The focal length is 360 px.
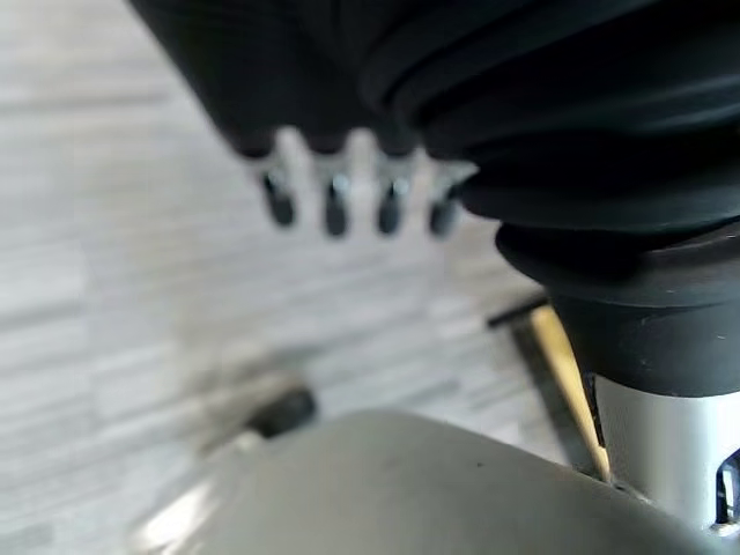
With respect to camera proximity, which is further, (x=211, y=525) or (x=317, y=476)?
(x=211, y=525)

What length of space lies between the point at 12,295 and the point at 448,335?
0.632 meters

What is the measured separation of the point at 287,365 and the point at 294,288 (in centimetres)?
12.4

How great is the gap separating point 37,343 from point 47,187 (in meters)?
0.236

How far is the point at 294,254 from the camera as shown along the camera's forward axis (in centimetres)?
60.2

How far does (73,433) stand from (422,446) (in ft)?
1.743

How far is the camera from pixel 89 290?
19.88 inches

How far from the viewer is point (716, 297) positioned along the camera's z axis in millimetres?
83

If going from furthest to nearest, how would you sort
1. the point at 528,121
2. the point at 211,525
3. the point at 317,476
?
the point at 211,525 > the point at 317,476 > the point at 528,121

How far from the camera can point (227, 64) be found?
3.23 inches

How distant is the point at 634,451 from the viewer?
12.0 cm

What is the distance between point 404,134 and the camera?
10.6cm

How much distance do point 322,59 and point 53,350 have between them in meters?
0.579

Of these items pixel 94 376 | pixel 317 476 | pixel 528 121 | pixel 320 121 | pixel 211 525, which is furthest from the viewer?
pixel 94 376

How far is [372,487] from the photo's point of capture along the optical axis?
11.0cm

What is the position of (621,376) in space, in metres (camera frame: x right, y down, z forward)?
(0.070, 0.022, 0.104)

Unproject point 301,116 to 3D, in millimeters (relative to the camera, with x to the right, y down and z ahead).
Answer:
(-21, -49, 98)

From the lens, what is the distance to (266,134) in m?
0.103

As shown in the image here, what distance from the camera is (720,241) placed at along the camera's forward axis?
0.082m

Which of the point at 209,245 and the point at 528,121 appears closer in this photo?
the point at 528,121

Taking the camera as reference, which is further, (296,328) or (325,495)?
(296,328)

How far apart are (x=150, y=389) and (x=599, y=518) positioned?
0.545 metres

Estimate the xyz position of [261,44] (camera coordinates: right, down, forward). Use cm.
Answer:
(-2.5, -5.4, 7.8)
